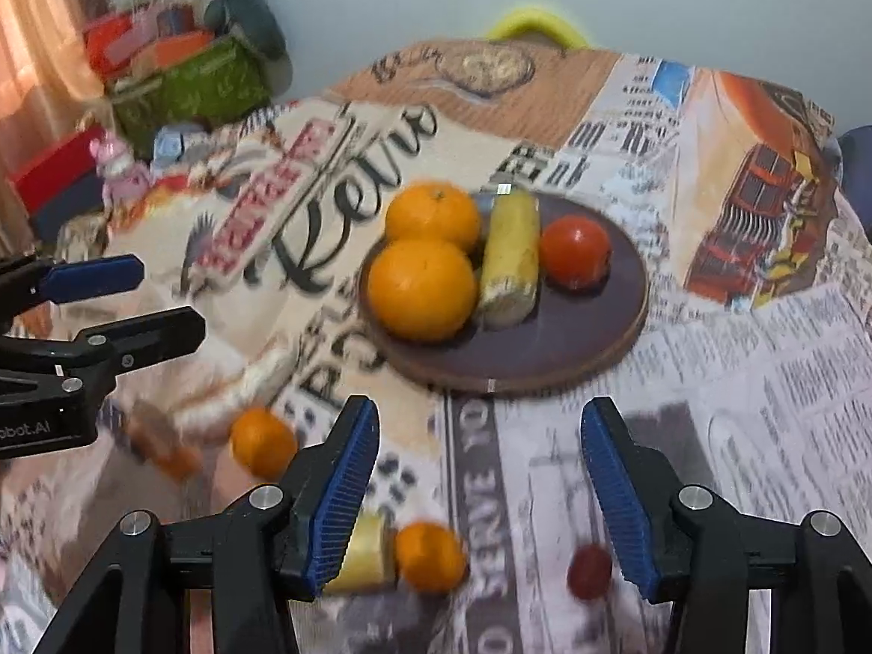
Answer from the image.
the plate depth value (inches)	10.5
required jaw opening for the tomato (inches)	1.8
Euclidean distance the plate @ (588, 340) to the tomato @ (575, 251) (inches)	2.2
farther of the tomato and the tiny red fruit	tomato
